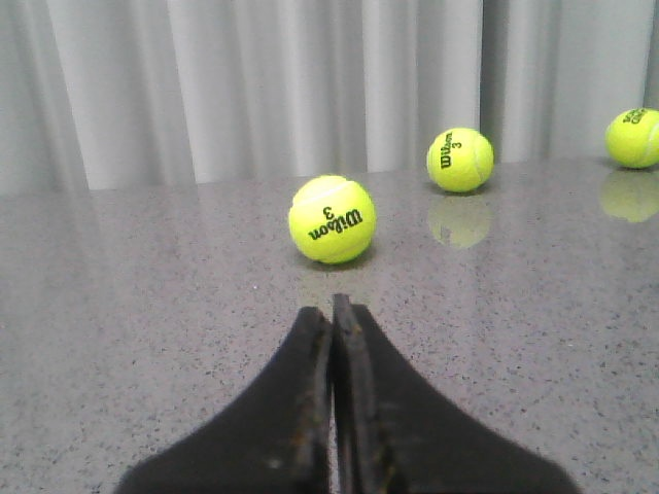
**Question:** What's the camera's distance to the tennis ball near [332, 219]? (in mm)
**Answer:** The depth of the tennis ball near [332, 219] is 363 millimeters.

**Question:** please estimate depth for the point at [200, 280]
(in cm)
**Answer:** The camera sees the point at [200, 280] at a depth of 38.5 centimeters.

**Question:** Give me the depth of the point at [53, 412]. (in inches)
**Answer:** The depth of the point at [53, 412] is 10.1 inches.

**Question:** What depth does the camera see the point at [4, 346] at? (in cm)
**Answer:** Relative to the camera, the point at [4, 346] sits at a depth of 32.1 centimeters.

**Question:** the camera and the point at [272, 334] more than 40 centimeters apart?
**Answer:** nope

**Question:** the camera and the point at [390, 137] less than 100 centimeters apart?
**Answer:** yep

